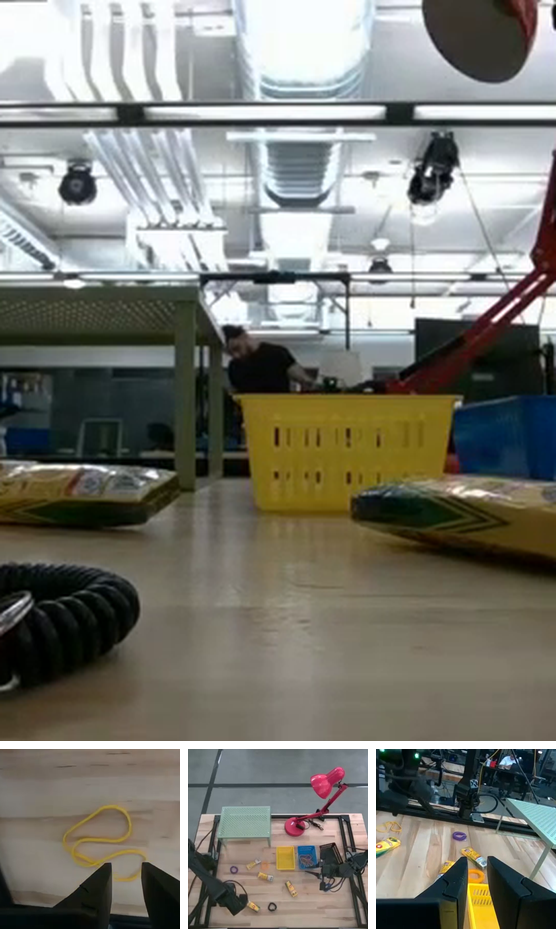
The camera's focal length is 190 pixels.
how far away is the point at <103, 898> from the point at <154, 752>
In inches, please.
4.0
how far away is the point at <111, 768> from the point at <118, 810>
In inches, please.
1.3
how far away is the point at <94, 804> from the point at <97, 901>
In inches, please.
3.9
